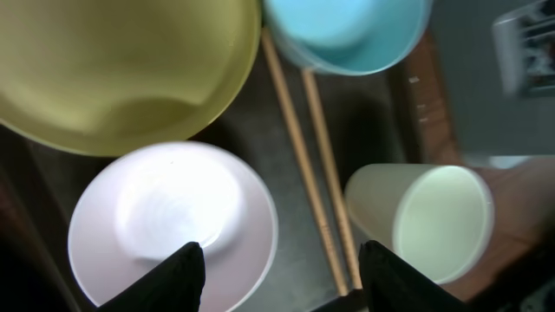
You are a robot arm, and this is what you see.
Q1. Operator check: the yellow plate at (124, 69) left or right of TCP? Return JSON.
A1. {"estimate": "left"}

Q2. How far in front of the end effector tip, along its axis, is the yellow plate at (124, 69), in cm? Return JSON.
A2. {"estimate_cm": 13}

